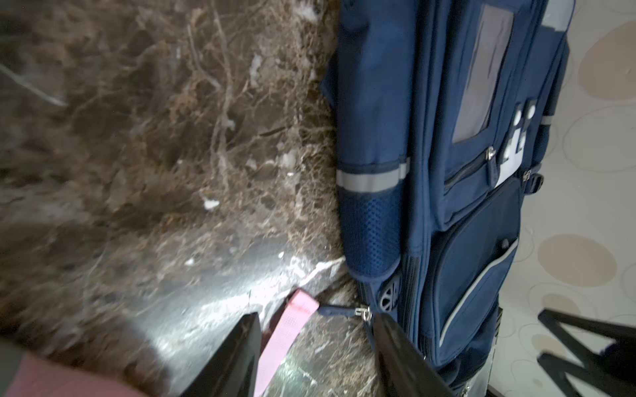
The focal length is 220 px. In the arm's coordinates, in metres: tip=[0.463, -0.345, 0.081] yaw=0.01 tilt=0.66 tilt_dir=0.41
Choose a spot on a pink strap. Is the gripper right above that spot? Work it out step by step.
Pink strap: pixel (286, 330)
Where the gripper would land: (261, 262)
Gap right in the image ≈ 0.015 m
Gap up in the image ≈ -0.056 m
Image right, in the arm's axes = (cos(yaw), sin(yaw)) = (cos(0.01), sin(0.01)) = (1.000, 0.010)
Image up, in the arm's axes = (-sin(yaw), cos(yaw)) = (-0.010, 1.000)
Move = gap right × image right + gap up × image up = 0.015 × (1.000, 0.010) + (-0.056) × (-0.010, 1.000) = (0.016, -0.056) m
Goal = tip + move = (0.463, -0.345) + (0.016, -0.056) = (0.479, -0.401) m
Distance to move = √(0.016² + (-0.056)²) = 0.058 m
Lined up (within 0.02 m)? 0.058 ≥ 0.02, so no
